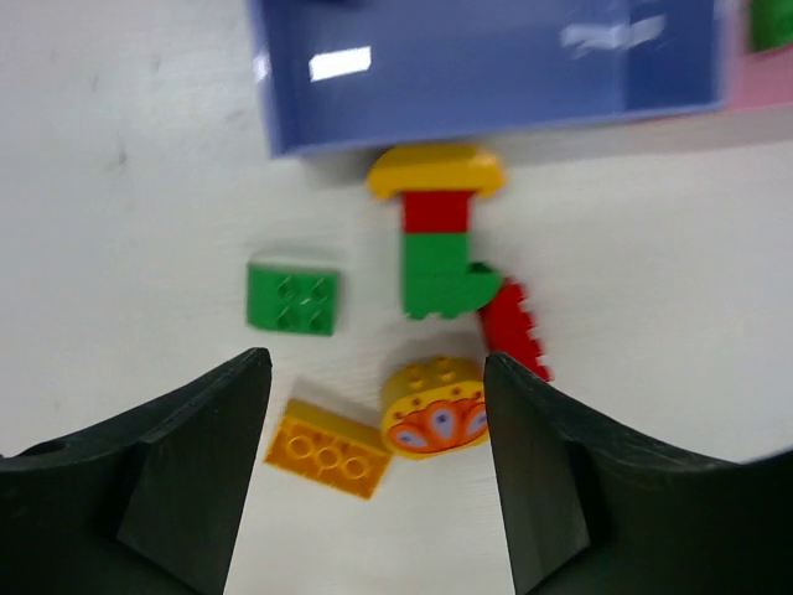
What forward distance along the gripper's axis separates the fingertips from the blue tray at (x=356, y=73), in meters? 0.148 m
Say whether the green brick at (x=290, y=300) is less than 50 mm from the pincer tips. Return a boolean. False
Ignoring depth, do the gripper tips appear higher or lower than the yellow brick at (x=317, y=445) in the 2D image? Higher
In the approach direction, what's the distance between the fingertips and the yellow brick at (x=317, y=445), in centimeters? 2.5 cm
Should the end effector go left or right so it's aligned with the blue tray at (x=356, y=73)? Left
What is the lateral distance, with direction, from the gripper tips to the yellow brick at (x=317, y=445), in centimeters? 3.5 cm left
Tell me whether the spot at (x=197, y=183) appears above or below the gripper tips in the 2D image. Above
